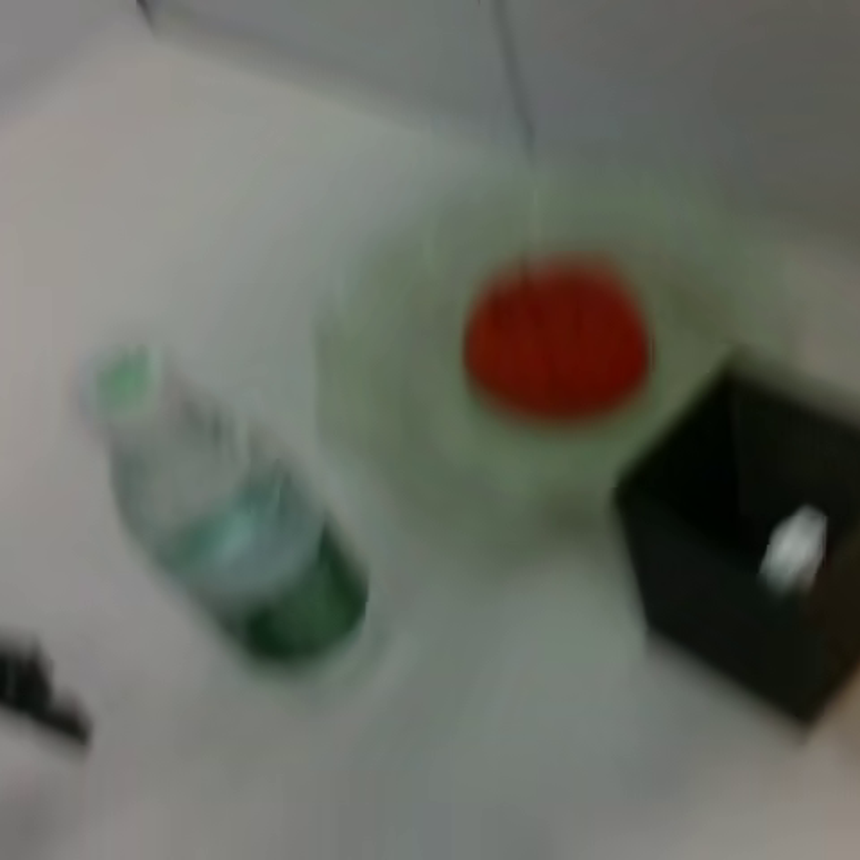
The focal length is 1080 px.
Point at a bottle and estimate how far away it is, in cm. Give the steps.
Location: (212, 506)
Opposite edges: (154, 564), (272, 454)
Apparent size = sqrt((272 - 154)**2 + (564 - 454)**2) = 161 px
True size ~ 5.2 cm
Distance = focal length * true size / apparent size = 1080 * 5.2 / 161 = 34.9 cm
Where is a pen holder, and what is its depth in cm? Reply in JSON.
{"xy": [771, 443], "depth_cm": 38.6}
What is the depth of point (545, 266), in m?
0.524
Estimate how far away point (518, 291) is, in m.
0.501
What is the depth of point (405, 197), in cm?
66.6
